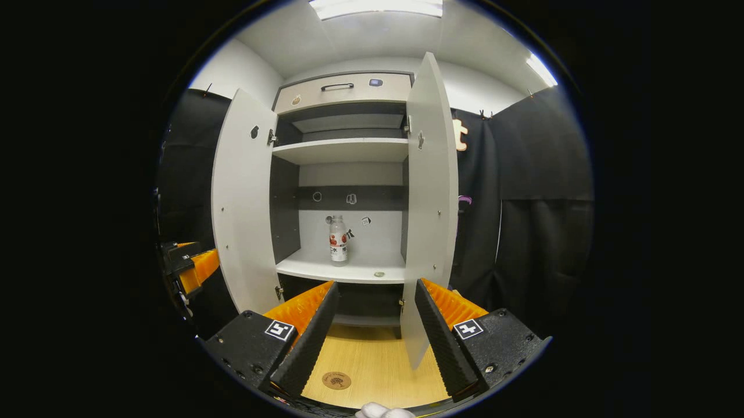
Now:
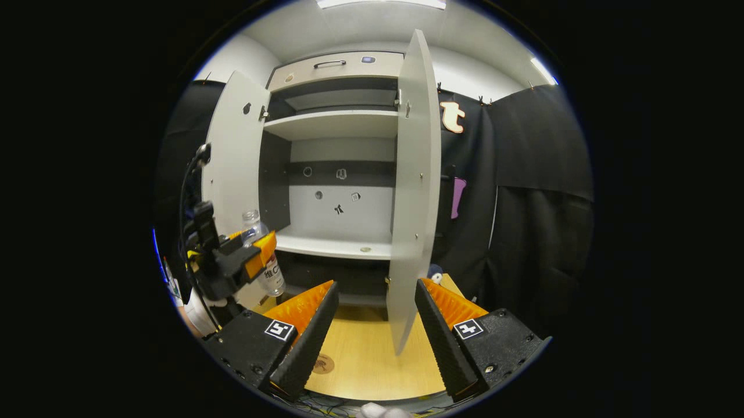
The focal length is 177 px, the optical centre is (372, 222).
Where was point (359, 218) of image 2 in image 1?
[370, 242]
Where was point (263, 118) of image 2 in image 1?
[271, 143]
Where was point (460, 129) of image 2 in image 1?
[464, 146]
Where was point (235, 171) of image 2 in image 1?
[246, 197]
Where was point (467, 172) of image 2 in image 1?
[472, 189]
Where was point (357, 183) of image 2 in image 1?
[367, 208]
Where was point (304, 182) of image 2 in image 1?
[314, 206]
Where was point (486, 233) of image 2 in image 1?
[492, 248]
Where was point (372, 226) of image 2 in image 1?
[384, 251]
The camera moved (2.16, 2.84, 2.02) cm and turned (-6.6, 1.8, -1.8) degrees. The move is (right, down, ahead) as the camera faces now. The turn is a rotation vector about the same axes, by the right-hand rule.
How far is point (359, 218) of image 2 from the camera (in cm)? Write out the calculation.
Match in image 1: (370, 242)
Lens distortion: small
With the camera's turn undone = (370, 242) rotated by (6.6, -1.8, 1.8) degrees = (364, 221)
Disparity in x = 364 - 359 = 5 px, too small to triangulate
Depth by eye ~ 77.7 cm
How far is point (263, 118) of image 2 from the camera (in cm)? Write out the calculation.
Match in image 1: (271, 143)
Lens distortion: too large to triangulate
Depth by eye ~ 39.4 cm
